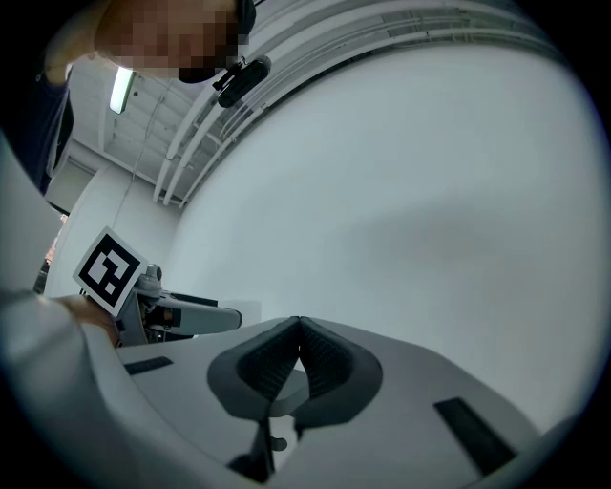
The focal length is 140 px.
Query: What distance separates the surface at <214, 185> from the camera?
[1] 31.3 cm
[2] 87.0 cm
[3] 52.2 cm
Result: 2
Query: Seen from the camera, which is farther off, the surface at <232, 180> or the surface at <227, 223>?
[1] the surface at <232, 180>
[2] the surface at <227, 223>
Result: 1
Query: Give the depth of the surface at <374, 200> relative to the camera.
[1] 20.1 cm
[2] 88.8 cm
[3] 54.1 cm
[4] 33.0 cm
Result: 1
